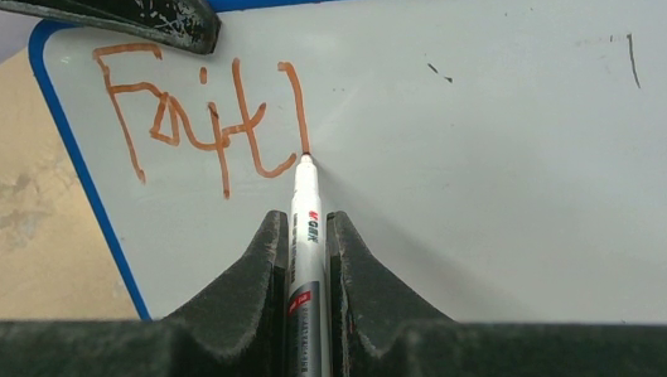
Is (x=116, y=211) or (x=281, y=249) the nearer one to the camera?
(x=281, y=249)

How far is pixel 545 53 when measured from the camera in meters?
0.171

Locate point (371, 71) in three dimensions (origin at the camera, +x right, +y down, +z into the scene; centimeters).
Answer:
(1.3, -4.0, 18.5)

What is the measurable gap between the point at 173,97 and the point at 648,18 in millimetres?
158

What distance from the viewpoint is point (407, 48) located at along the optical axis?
17.8cm

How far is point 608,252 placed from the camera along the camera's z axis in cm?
20.9

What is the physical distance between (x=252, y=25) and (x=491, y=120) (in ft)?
0.286

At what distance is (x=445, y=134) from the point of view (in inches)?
7.63

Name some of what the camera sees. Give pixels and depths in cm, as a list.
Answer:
- marker (305, 185): 17.1 cm
- whiteboard (527, 170): 19.6 cm

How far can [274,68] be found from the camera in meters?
0.189

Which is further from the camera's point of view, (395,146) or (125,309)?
(125,309)

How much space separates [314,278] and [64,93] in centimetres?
14.2

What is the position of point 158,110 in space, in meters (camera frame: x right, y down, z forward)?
(-0.067, -0.030, 0.205)

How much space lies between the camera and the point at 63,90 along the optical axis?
0.206 meters

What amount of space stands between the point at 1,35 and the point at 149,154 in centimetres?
47.6

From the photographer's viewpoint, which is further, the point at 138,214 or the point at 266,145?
the point at 138,214

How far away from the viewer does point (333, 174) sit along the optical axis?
211 millimetres

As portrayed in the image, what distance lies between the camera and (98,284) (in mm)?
378
